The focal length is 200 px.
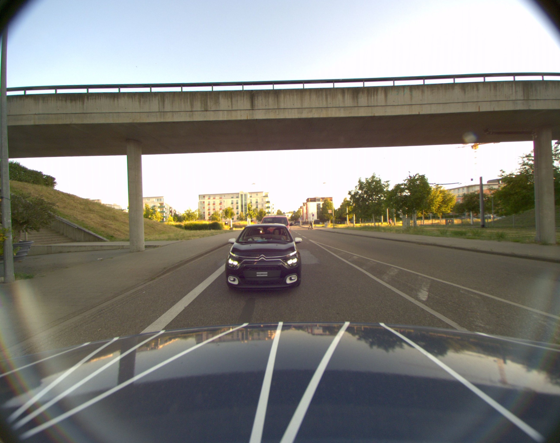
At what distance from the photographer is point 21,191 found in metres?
15.9

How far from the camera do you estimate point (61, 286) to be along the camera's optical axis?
5.14 metres

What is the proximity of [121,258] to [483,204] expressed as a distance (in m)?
40.2

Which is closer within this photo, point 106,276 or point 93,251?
point 106,276

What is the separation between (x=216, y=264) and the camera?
773 centimetres

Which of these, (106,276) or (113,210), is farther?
(113,210)

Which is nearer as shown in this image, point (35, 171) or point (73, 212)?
point (73, 212)

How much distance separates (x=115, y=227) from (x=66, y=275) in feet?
49.3

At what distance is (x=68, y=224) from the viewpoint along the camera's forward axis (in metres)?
14.5

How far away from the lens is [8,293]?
459 cm

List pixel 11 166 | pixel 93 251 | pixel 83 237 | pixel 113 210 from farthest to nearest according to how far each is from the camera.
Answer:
1. pixel 113 210
2. pixel 11 166
3. pixel 83 237
4. pixel 93 251

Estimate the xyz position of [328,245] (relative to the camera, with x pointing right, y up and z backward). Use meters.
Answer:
(3.03, -1.41, -12.55)

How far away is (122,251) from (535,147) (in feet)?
74.7

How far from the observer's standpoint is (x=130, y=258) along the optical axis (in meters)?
8.72

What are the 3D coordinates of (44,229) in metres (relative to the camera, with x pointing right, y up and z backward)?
(-10.96, -0.26, -9.11)

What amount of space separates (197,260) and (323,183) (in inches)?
1258

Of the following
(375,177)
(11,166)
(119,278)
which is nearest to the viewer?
(119,278)

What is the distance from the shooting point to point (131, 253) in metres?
9.56

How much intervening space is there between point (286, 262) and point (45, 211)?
11.7 metres

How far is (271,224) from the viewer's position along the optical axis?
1307 cm

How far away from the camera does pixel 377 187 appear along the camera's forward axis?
83.3ft

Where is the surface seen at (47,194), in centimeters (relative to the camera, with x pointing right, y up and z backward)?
(-2130, 264, -1791)

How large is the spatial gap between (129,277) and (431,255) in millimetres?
11732
